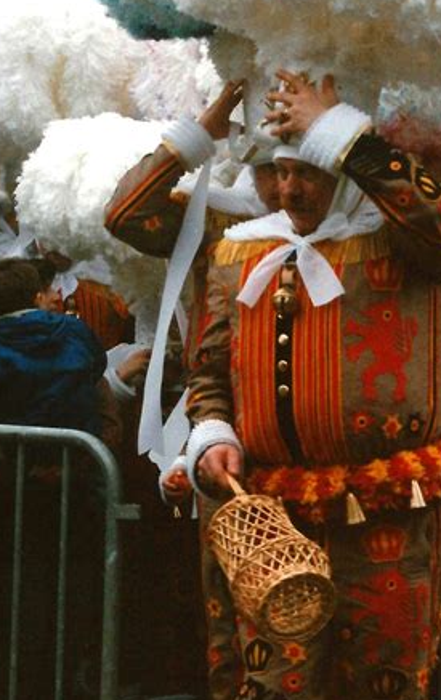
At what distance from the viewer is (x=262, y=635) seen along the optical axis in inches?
164

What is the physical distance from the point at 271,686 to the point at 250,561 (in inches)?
13.0

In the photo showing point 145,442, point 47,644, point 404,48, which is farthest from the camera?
point 47,644

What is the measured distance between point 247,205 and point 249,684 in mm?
1242

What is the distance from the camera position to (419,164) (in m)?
4.27

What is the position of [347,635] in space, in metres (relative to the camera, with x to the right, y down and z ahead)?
(0.25, 0.57, 4.27)

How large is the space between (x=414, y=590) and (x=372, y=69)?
3.44ft

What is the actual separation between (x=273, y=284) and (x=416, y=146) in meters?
0.48

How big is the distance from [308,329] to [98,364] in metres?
2.32

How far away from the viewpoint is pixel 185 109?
622 cm

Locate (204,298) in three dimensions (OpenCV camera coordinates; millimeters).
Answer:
(-39, -125, 5207)

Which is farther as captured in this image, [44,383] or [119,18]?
[44,383]

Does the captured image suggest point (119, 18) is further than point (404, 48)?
Yes

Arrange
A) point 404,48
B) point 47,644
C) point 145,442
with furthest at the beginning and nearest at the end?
point 47,644 > point 145,442 > point 404,48

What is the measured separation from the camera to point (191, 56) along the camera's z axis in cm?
628

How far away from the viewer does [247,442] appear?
4443 millimetres

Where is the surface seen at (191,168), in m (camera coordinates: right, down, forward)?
(-0.06, -0.40, 4.73)

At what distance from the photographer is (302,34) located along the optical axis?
4248 mm

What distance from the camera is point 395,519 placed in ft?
14.2

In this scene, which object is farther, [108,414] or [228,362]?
[108,414]

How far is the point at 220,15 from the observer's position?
14.3ft

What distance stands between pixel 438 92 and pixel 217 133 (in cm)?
51

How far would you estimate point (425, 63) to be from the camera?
4.23m
